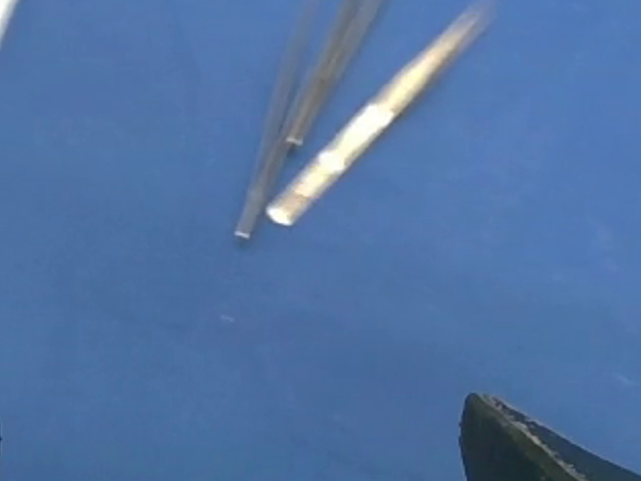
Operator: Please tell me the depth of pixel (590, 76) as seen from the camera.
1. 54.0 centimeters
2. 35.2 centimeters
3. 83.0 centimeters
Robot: 2
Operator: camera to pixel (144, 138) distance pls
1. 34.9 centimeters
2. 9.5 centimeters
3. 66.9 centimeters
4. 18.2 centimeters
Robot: 1
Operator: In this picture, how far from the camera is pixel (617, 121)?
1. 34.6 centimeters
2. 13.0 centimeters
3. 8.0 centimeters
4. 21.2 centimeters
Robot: 1
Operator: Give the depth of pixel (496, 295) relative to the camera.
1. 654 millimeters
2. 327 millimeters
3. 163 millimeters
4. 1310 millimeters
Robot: 2
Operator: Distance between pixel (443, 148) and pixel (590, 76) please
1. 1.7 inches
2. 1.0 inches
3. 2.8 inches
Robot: 3
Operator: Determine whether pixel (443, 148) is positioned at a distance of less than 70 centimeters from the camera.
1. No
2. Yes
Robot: 2
